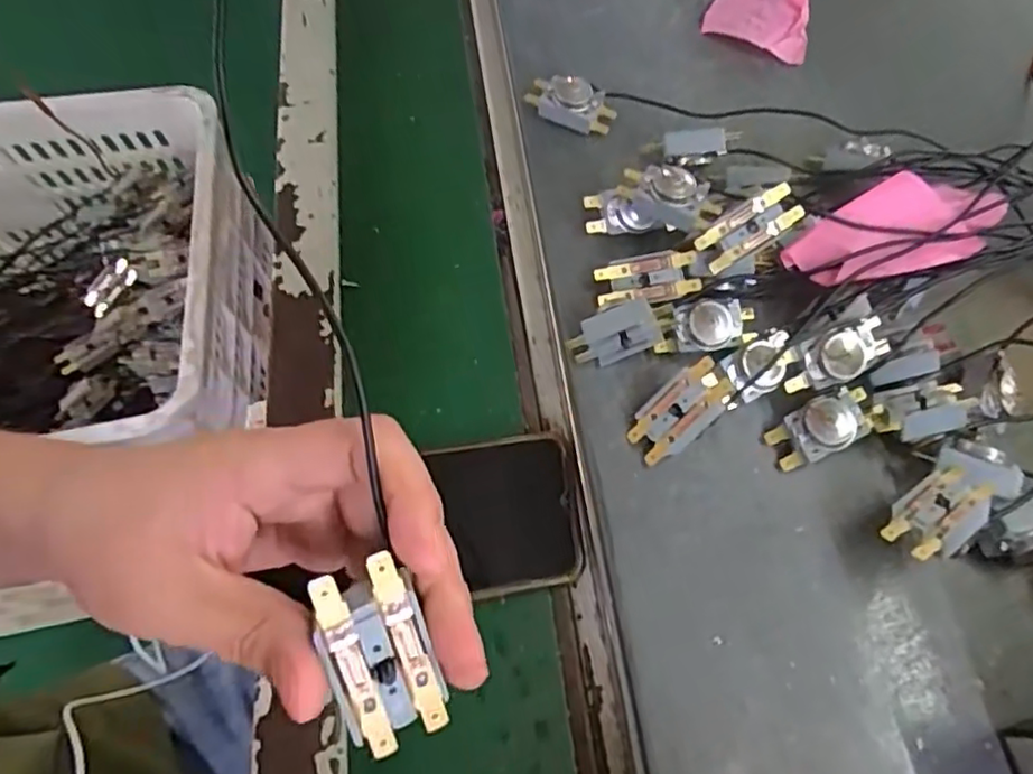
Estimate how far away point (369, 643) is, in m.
0.186
